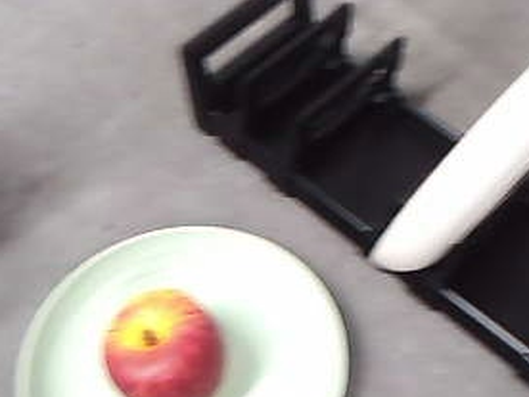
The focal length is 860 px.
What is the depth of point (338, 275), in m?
0.588
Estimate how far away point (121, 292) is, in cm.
57.4
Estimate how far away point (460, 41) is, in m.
0.686
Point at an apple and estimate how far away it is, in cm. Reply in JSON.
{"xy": [163, 342], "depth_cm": 49.2}
